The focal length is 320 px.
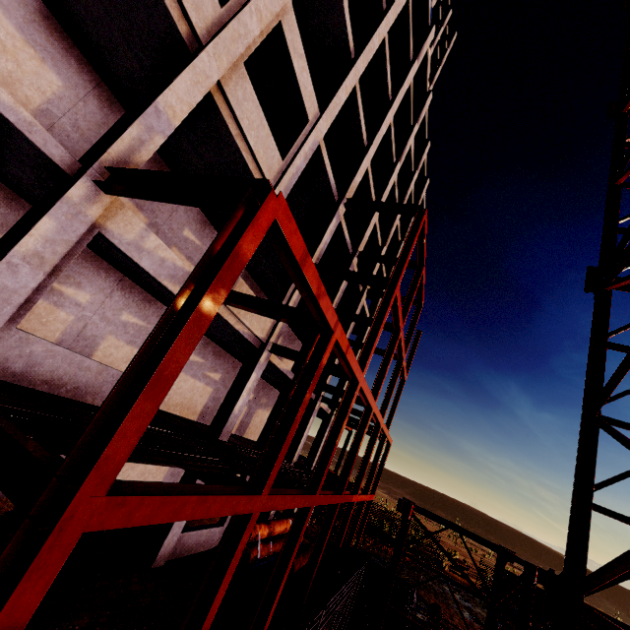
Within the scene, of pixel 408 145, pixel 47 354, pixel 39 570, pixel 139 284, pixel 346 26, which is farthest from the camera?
pixel 408 145

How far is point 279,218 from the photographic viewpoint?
14.5ft

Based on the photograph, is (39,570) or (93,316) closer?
(39,570)

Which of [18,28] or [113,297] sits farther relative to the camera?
[113,297]

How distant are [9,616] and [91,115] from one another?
1101cm

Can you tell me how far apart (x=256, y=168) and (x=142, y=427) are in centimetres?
870

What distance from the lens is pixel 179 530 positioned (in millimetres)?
10383

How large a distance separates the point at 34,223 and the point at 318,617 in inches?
324

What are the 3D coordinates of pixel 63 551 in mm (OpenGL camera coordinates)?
(-2255, -2123, -2824)

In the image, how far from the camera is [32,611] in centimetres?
271

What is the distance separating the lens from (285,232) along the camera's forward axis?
4668mm

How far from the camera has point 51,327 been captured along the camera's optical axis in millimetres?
9359

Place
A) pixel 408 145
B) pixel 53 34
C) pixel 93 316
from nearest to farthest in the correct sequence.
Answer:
pixel 53 34 < pixel 93 316 < pixel 408 145

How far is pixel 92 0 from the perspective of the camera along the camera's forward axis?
22.8 ft

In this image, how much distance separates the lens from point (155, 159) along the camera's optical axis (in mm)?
10852

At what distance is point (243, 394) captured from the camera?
11.7 m

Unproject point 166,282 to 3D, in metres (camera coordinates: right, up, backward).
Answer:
(-3.67, 0.82, -7.79)

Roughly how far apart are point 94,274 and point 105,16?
260 inches

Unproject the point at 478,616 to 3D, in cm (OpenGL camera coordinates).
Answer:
(1096, -2017, -2106)

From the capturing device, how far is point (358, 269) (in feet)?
88.7

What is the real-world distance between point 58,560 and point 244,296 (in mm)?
6679

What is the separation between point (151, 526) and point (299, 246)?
519 inches

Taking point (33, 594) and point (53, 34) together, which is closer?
point (33, 594)
